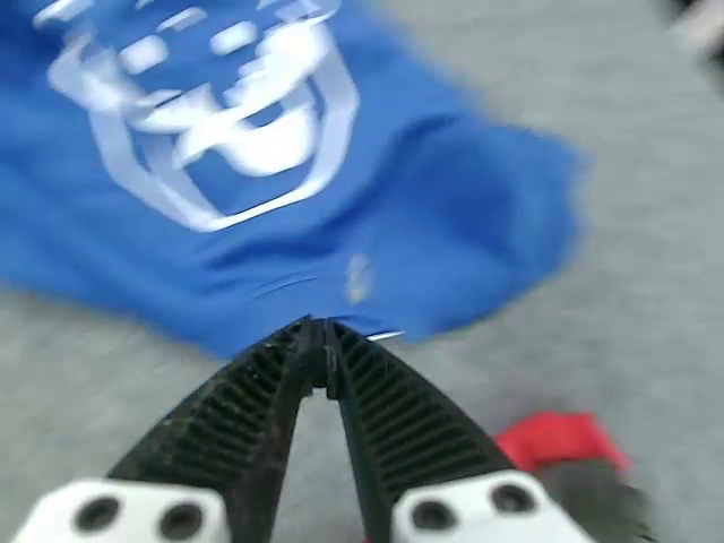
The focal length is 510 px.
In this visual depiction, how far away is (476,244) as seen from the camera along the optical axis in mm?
291

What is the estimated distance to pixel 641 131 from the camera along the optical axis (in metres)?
0.315

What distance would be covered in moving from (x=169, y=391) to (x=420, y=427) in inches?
7.99

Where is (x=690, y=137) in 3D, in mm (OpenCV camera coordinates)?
(211, -81, 325)

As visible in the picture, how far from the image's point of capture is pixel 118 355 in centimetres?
25.5

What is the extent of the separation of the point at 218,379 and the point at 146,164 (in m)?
0.175

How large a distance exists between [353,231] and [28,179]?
0.507 ft

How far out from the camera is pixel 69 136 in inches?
9.43

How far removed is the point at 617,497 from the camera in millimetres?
298

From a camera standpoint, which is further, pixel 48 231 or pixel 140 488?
pixel 48 231

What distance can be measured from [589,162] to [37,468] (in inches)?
13.53

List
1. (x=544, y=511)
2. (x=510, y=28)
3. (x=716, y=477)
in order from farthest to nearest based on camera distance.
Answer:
(x=716, y=477), (x=510, y=28), (x=544, y=511)

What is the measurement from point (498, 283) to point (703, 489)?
249 millimetres

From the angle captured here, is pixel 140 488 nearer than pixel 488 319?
Yes

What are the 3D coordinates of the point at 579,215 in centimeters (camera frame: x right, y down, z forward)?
(13.6, -3.1, 31.3)

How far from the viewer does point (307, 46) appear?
10.15 inches

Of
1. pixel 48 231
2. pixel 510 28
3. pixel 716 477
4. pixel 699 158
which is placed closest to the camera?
pixel 48 231

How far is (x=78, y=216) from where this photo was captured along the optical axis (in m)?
0.242

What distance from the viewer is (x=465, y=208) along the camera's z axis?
28.5cm

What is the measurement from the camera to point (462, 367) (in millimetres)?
305

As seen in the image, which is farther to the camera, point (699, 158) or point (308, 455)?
point (699, 158)

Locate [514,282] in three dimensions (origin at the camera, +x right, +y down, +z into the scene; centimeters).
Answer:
(9.2, 0.9, 29.8)

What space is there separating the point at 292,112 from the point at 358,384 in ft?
0.609
